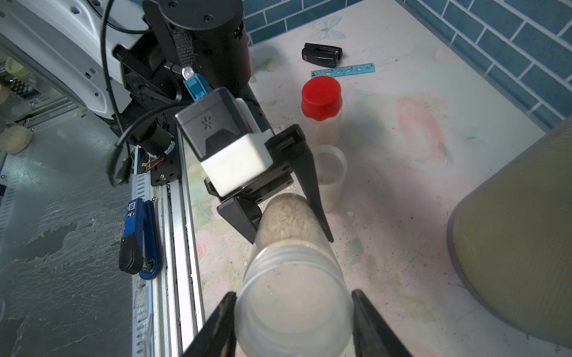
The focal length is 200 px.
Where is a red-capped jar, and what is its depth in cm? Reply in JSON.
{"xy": [322, 89], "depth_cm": 33.9}
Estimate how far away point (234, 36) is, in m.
0.154
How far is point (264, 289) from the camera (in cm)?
8.2
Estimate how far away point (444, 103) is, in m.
0.448
